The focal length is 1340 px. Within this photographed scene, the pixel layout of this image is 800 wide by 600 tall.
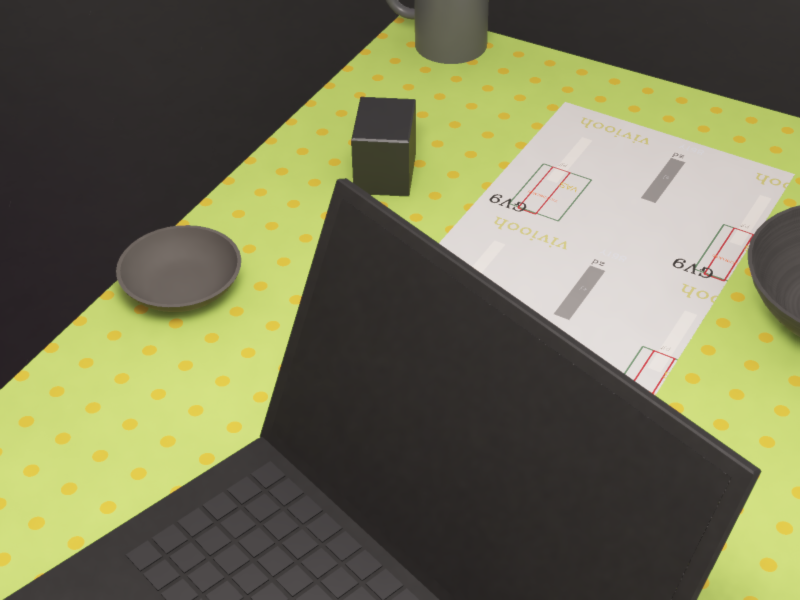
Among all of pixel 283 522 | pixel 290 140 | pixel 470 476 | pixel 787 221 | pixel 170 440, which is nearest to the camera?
pixel 470 476

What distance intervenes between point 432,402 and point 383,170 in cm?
34.3

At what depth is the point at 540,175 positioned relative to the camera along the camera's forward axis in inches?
43.67

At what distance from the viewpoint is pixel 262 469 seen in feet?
2.834

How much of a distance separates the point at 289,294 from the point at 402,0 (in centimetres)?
226.9

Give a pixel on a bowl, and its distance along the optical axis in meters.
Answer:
[179, 268], 1.023 meters

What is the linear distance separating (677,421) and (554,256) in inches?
15.19

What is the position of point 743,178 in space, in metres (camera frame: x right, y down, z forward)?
(0.283, -0.100, 1.103)

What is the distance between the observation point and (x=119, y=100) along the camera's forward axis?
112.98 inches

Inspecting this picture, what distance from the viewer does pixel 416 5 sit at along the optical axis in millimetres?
1220

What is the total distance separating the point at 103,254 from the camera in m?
2.496

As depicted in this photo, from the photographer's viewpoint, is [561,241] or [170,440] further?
[561,241]

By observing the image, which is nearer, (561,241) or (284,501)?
(284,501)

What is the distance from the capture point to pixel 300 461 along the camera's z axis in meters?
0.862

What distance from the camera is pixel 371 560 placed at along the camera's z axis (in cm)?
81.0

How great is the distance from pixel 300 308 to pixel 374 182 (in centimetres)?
26.3

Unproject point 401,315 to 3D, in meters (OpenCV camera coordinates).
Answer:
(0.001, 0.009, 0.782)

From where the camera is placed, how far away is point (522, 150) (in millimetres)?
1135
